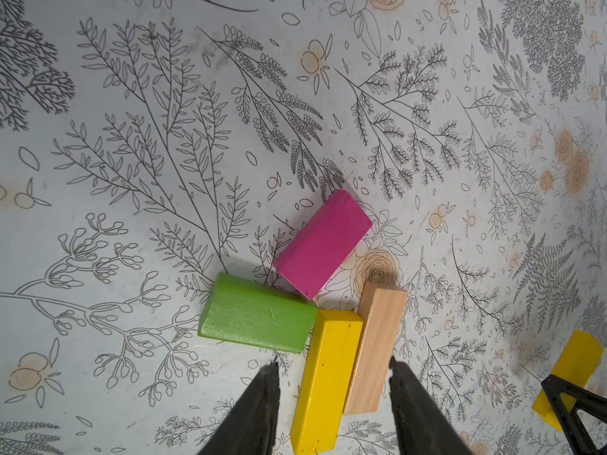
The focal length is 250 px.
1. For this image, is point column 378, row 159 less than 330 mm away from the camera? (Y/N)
Y
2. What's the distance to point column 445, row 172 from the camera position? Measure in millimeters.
191 mm
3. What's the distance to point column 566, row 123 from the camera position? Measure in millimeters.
228 mm
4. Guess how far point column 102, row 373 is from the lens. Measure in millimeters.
142 mm
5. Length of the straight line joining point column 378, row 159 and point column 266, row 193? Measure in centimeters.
7.9 cm
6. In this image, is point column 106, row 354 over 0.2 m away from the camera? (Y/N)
N
